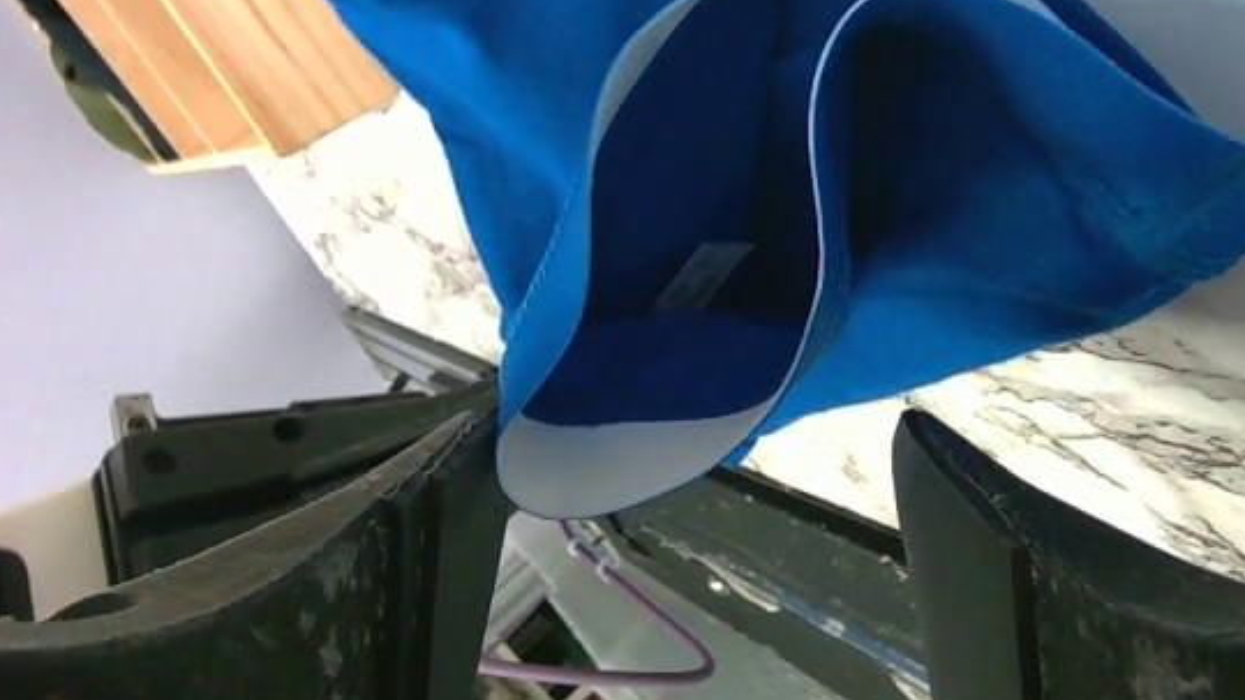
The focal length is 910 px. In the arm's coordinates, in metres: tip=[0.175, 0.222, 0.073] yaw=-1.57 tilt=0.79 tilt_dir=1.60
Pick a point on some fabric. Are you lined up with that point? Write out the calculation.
Fabric: at (885, 169)
Spot straight below the gripper: (736, 403)
Gap right in the picture ≈ -0.004 m
Gap up in the picture ≈ 0.025 m
Picture right, in the arm's axes = (cos(yaw), sin(yaw)) = (cos(-1.57), sin(-1.57)) = (0.001, -1.000)
Picture up, in the arm's axes = (-sin(yaw), cos(yaw)) = (1.000, 0.001)
Move = gap right * picture right + gap up * picture up = -0.004 * (0.001, -1.000) + 0.025 * (1.000, 0.001) = (0.025, 0.004) m
Target = tip + move = (0.175, 0.222) + (0.025, 0.004) = (0.200, 0.226) m
Distance to move = sqrt(0.025^2 + 0.004^2) = 0.025 m
Lined up (within 0.02 m)? 0.025 >= 0.02, so no
